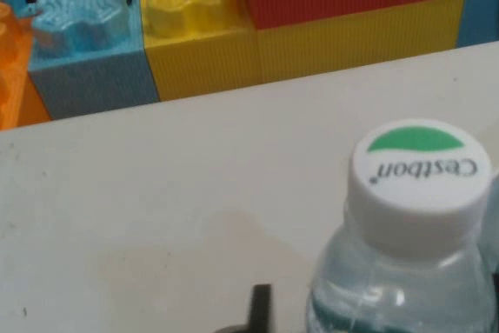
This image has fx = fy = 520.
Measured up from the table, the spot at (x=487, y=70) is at 0.000 meters.
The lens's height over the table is 0.275 meters.
